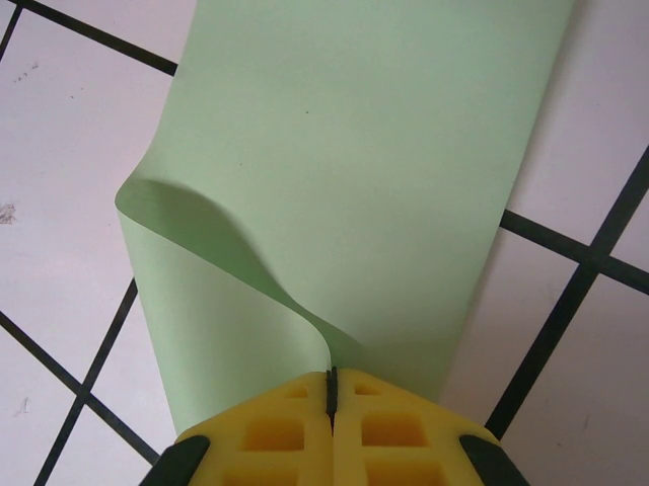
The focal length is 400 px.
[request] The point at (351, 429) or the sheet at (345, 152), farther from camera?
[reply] The sheet at (345, 152).
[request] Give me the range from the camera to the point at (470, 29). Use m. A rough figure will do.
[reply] 0.09 m.
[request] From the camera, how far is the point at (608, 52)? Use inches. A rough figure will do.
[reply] 3 in.
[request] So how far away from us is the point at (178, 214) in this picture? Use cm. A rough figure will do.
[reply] 11 cm.
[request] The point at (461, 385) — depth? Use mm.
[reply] 87 mm.
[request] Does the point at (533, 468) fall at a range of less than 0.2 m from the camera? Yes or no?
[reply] Yes.
